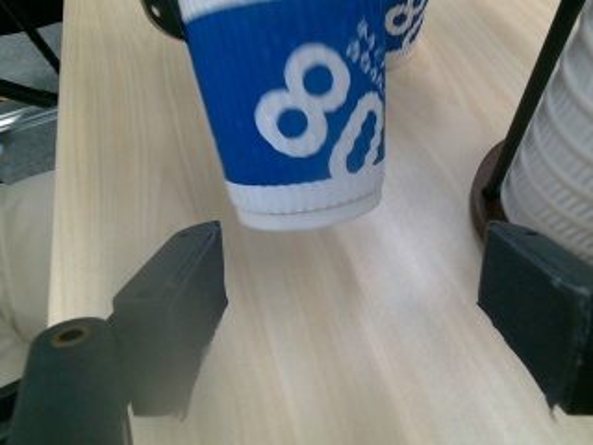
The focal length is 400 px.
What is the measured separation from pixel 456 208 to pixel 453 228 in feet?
0.04

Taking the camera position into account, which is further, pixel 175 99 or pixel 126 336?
pixel 175 99

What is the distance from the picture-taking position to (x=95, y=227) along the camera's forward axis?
0.24 meters

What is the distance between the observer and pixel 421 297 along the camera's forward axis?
0.623 feet

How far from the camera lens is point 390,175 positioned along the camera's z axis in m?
0.23

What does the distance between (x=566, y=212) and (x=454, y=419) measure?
97mm

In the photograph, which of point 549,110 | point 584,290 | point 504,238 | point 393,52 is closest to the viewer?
point 584,290

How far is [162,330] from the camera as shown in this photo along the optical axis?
6.9 cm

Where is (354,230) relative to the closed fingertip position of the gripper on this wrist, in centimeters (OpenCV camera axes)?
(1.6, -0.4, 10.1)

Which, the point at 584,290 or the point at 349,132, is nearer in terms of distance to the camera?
the point at 584,290

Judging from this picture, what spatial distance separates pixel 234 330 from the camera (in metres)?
0.20

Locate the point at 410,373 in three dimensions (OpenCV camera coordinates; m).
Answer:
(0.050, 0.066, 0.174)

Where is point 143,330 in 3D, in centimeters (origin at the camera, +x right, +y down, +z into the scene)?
(-2.6, 1.8, 6.9)

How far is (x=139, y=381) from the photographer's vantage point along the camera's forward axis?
0.235 ft

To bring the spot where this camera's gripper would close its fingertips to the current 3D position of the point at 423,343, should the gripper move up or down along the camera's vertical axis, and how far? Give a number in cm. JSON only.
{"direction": "down", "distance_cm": 4.7}

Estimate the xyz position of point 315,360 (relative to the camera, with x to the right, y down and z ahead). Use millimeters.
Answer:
(9, 63, 183)

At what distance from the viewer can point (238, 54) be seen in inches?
4.15

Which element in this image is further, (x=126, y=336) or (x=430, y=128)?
(x=430, y=128)

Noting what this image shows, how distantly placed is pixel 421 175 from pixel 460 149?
0.03 m

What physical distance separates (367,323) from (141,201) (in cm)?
15.0

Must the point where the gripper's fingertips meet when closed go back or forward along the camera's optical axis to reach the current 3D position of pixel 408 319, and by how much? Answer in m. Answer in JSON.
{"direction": "forward", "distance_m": 0.074}

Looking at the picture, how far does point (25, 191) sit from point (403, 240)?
1.029 ft

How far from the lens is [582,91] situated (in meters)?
0.13

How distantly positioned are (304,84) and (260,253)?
122 mm

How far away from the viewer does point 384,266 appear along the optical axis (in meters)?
0.20

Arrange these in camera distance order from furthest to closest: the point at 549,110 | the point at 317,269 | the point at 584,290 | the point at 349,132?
the point at 317,269, the point at 549,110, the point at 349,132, the point at 584,290

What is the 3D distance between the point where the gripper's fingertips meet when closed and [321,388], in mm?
92
